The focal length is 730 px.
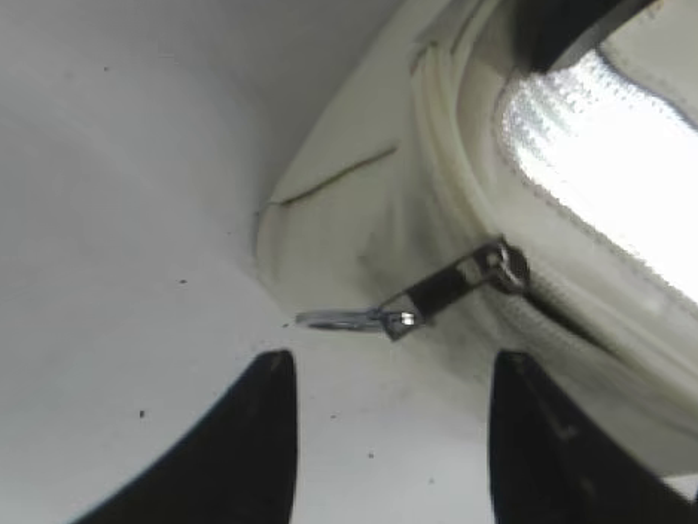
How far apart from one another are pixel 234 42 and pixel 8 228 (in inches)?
4.05

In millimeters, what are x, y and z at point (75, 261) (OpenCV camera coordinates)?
(-89, -1, 244)

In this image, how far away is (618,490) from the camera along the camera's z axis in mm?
79

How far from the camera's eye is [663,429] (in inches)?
6.65

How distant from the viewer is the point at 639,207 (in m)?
0.161

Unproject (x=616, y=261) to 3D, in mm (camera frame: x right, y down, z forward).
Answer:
(57, 0, 154)

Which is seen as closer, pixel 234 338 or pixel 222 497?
pixel 222 497

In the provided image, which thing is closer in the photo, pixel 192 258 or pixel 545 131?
pixel 545 131

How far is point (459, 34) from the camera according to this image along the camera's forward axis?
0.481ft

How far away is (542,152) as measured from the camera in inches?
5.96

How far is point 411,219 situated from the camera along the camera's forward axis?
0.537ft

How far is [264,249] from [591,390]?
137 millimetres

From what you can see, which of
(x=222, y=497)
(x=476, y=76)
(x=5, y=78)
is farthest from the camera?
(x=5, y=78)

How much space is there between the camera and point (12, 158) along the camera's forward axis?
0.787 feet

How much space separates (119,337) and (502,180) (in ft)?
0.499

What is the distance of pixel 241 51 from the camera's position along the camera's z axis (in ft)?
0.900

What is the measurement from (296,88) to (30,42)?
0.093 metres

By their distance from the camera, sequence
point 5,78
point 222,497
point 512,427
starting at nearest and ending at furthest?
point 222,497 < point 512,427 < point 5,78

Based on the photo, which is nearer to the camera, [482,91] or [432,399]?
[482,91]

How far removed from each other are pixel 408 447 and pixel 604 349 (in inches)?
5.62

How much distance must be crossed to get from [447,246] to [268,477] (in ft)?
0.230

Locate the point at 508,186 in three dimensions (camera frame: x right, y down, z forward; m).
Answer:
(0.032, -0.015, 0.145)

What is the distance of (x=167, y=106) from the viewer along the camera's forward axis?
0.856 feet
